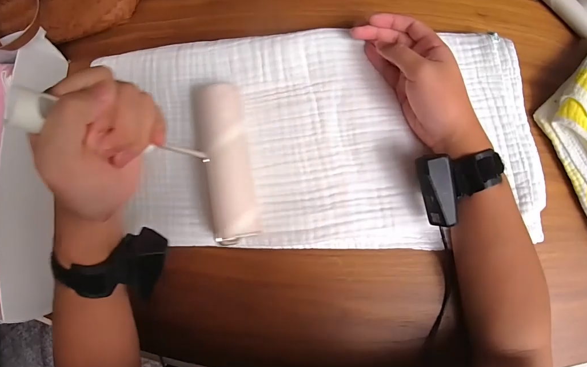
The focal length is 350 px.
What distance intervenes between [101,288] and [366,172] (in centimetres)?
27.9

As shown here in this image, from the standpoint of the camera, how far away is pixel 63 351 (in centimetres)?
26.6

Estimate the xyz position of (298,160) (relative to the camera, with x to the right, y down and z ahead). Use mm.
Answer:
(5, -24, 373)

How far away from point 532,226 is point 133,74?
0.523 metres

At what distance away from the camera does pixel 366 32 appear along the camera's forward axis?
13.89 inches

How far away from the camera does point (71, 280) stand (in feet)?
0.763

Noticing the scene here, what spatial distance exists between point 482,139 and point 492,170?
32 mm

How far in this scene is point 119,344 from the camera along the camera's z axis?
28.0 centimetres

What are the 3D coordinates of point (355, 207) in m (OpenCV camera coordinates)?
(0.064, 0.025, 0.361)

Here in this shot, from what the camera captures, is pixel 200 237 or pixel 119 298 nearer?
pixel 119 298

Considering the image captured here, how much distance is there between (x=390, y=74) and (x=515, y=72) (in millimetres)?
162

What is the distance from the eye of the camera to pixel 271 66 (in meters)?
0.384

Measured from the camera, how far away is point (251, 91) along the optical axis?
39.1 cm

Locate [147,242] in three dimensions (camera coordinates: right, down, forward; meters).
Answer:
(-0.118, 0.048, 0.266)

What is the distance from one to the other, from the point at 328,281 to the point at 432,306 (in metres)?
0.125

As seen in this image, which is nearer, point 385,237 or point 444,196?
point 444,196

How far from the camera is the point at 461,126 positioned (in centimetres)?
30.0

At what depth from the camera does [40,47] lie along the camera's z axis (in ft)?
1.152

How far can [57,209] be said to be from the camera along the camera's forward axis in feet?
0.705

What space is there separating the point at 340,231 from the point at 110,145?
0.773 feet
